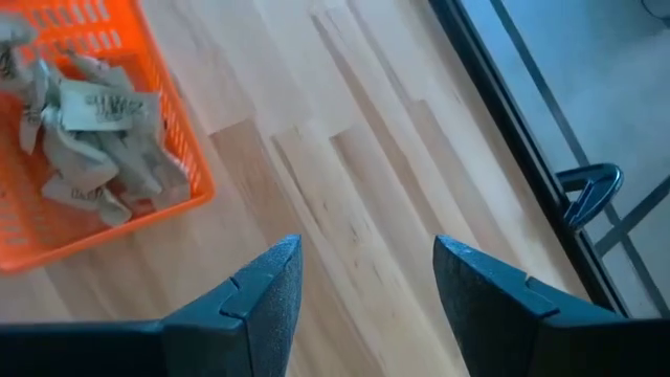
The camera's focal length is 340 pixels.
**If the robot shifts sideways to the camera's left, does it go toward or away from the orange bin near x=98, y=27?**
toward

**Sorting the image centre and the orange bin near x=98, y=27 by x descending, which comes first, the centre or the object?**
the centre

